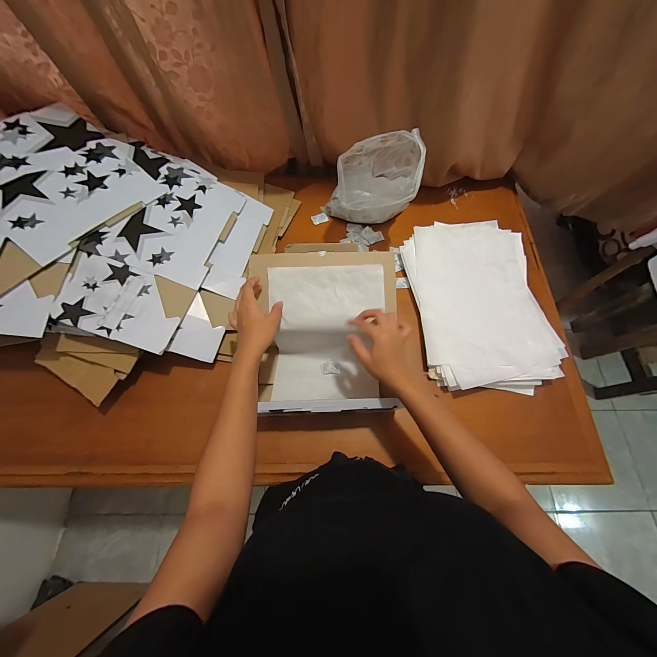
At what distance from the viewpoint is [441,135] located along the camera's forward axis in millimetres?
605

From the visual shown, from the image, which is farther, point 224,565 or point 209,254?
point 209,254

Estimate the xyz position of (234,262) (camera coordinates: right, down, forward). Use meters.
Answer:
(-0.214, -0.151, 0.636)

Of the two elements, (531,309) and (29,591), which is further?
(29,591)

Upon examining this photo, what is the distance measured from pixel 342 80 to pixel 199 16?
269 mm

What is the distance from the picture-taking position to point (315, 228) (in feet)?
2.410

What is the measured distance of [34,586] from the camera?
106.1 cm

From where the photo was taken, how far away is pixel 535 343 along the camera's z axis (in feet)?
1.900

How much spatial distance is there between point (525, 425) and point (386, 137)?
61.6cm

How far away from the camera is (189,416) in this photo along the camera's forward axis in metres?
0.572

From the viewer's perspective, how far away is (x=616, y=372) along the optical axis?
1.308m

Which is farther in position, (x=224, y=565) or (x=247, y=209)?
(x=247, y=209)

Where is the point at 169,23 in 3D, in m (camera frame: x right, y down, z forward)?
(-0.278, -0.534, 0.489)

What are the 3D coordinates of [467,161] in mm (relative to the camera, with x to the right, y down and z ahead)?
(335, -403, 672)

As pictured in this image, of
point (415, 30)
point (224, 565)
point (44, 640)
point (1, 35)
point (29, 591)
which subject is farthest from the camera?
point (29, 591)

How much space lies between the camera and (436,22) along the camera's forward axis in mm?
449

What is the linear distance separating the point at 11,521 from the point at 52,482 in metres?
0.931

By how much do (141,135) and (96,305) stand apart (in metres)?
0.506

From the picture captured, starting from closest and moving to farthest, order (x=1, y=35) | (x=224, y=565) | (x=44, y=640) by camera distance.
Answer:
(x=224, y=565) → (x=1, y=35) → (x=44, y=640)

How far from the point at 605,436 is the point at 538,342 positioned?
115.0 centimetres

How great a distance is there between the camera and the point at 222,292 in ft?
2.007

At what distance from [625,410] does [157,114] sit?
7.116 feet

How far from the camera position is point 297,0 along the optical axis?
1.439ft
